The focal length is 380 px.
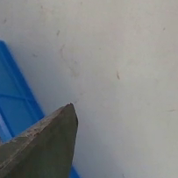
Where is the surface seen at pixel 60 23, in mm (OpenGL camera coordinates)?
(-30, 73, -437)

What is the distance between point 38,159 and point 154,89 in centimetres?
28.2

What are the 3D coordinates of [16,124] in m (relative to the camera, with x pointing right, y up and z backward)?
(-0.064, -0.031, -0.364)

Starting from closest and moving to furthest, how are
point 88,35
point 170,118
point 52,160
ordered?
1. point 52,160
2. point 170,118
3. point 88,35

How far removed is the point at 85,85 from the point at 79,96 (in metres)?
0.013

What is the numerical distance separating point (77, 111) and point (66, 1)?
0.127 metres

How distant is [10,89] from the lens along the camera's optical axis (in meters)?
0.404

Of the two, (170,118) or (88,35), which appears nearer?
(170,118)

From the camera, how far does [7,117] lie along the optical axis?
1.181 ft

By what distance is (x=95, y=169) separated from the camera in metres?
0.394

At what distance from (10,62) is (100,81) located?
10.8cm

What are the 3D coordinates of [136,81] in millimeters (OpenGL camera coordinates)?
(49, 8, -387)

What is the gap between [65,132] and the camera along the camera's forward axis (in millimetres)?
135

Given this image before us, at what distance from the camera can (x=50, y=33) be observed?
441 millimetres

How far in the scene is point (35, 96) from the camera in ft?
1.437

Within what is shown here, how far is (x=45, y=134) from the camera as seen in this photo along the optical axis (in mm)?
114

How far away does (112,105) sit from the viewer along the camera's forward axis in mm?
395

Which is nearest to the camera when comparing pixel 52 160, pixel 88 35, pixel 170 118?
pixel 52 160

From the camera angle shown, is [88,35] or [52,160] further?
[88,35]

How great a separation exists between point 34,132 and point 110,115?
282mm

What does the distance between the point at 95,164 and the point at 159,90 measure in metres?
0.100

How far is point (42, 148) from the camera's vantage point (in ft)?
0.360
